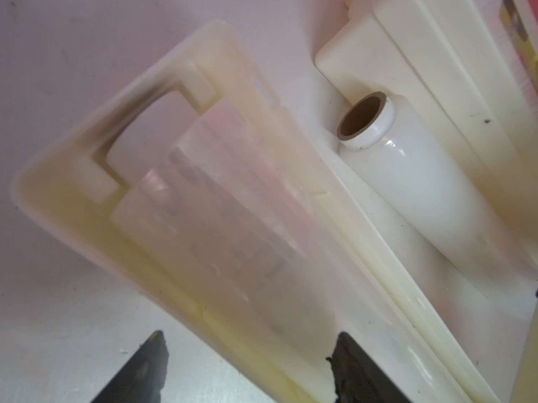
Operator: Figure out the three-component gripper-frame offset to the roll seen at (x=391, y=151). Use m.
Robot: Using the gripper's own axes, the move from the fingertips to the roll seen at (x=391, y=151) is 0.100 m right, 0.047 m up and 0.101 m forward.
